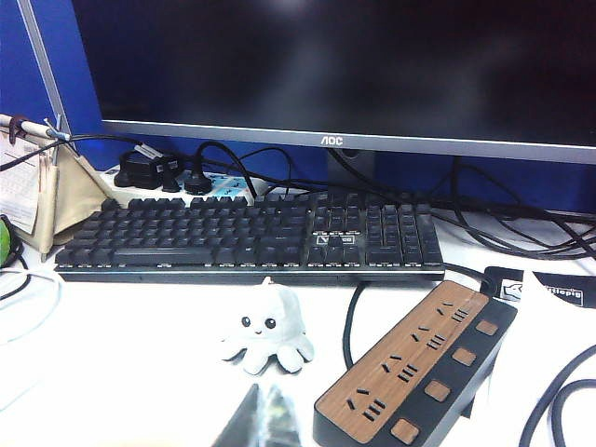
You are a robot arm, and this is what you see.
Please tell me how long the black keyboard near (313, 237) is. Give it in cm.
41.9
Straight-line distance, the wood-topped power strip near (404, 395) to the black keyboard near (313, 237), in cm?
22.3
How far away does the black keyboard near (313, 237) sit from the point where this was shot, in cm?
48.3
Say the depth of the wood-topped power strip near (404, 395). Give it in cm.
29.2
